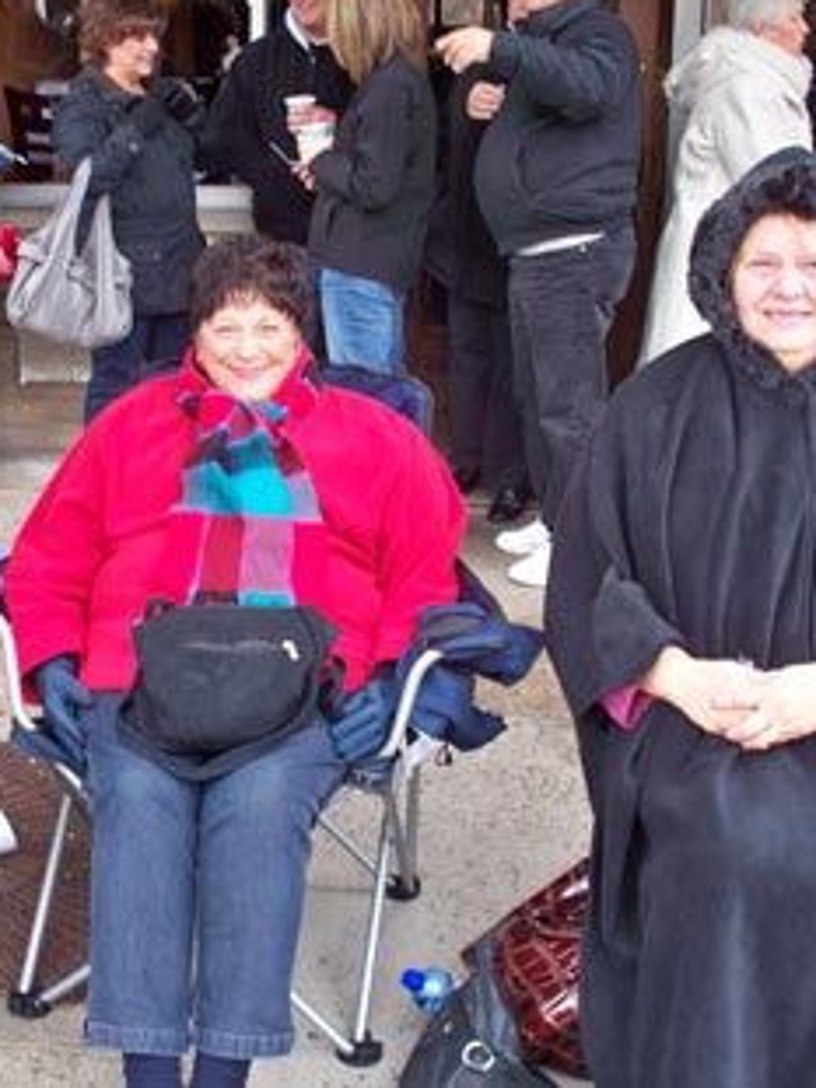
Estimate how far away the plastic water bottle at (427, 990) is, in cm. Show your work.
Edges: (400, 985), (456, 985)
Physical size ≈ 9.0 cm
Apparent size = 456 - 400 = 56 px
Focal length ≈ 2060 px
Depth = focal length * physical size / apparent size = 2060 * 9.0 / 56 = 331.1 cm
